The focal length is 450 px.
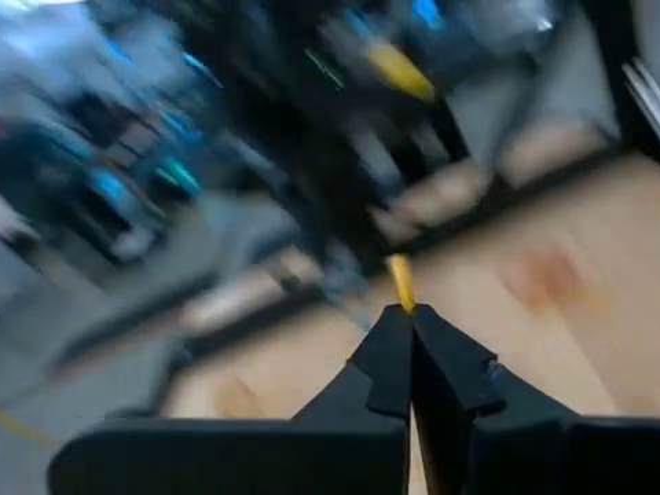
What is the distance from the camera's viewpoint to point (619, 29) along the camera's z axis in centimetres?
43.7

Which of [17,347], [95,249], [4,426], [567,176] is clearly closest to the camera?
[567,176]

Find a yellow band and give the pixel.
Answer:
(399, 283)

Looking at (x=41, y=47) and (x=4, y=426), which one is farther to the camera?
(x=41, y=47)

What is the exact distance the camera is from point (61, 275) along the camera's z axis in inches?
207.50

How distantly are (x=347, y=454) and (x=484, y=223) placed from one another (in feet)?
1.86

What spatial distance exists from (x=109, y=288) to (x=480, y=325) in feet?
13.77

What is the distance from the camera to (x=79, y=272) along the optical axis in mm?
4916

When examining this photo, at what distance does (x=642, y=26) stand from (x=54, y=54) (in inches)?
180.04

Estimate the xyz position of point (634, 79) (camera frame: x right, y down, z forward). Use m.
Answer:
(0.334, -0.185, 0.456)

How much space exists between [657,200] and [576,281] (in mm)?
134

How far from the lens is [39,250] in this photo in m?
5.22

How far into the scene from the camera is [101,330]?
3413mm

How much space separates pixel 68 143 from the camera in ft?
13.58

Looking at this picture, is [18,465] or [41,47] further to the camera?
[41,47]

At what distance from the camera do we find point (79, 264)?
4.92m

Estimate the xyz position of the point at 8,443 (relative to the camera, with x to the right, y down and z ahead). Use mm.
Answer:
(-1932, 1187, 2857)

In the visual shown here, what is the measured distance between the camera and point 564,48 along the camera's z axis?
1.518 ft
